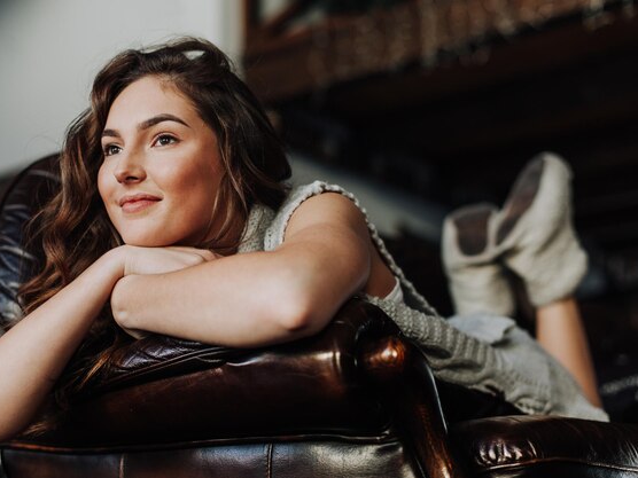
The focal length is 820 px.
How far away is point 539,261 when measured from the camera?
198cm

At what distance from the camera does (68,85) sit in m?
4.14

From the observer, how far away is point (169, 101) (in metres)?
1.25

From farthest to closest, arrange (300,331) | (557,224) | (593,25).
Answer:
(593,25) > (557,224) > (300,331)

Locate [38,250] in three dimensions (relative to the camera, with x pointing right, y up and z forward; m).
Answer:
(-0.47, -0.02, 1.37)

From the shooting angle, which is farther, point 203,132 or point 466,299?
point 466,299

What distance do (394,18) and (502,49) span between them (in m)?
0.55

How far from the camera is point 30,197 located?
1463mm

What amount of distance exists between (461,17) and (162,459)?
2.90 metres

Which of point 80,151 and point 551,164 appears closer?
point 80,151

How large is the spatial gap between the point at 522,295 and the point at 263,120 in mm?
1023

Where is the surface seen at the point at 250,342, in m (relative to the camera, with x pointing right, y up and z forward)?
(-0.07, -0.11, 0.89)

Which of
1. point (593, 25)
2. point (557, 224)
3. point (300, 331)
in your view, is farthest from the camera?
point (593, 25)

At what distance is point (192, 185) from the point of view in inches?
47.4

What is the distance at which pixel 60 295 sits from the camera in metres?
1.07

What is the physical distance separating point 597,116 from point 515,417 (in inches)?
156

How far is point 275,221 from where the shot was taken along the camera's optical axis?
1229 millimetres

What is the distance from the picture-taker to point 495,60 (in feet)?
13.3

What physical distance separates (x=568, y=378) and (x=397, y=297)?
0.59 metres

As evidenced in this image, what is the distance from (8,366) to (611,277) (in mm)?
6175

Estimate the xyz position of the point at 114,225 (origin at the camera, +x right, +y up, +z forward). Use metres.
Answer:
(-0.33, 0.02, 1.33)

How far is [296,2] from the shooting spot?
417cm

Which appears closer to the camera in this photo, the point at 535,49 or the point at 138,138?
the point at 138,138
